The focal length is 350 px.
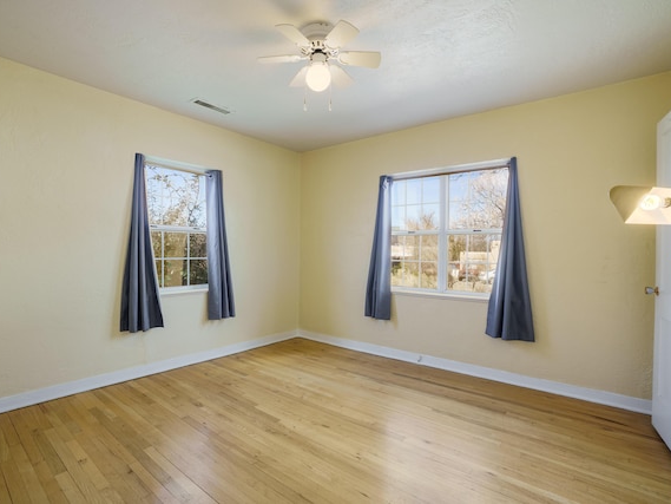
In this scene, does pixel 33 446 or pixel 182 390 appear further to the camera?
pixel 182 390

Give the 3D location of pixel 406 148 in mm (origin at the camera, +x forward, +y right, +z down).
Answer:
(4201, 832, -1232)

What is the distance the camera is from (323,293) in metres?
4.97

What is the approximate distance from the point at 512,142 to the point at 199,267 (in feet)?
11.9

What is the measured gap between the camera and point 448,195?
4021 millimetres

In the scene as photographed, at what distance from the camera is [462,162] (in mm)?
3803

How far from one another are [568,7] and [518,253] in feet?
6.49

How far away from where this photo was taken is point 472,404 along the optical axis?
9.93ft

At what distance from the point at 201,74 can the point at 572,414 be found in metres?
4.09

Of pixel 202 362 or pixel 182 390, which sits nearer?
pixel 182 390

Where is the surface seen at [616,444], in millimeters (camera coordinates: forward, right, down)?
(2449, 1890, 1298)

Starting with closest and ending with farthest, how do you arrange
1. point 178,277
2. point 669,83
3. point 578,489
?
point 578,489
point 669,83
point 178,277

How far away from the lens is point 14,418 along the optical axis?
2.56m

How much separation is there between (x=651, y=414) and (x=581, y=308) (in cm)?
89

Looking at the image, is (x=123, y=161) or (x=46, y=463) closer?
(x=46, y=463)

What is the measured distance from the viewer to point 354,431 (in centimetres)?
252

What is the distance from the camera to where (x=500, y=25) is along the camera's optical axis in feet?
7.55

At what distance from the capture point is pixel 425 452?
229cm

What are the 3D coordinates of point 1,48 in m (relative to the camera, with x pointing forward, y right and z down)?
(2.51, -2.48, -1.50)

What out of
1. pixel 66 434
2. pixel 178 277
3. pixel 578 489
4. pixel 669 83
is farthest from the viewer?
pixel 178 277

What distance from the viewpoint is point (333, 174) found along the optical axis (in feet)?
16.0

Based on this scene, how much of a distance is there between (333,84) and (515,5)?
1231 millimetres

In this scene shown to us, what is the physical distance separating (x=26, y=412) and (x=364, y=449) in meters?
2.63
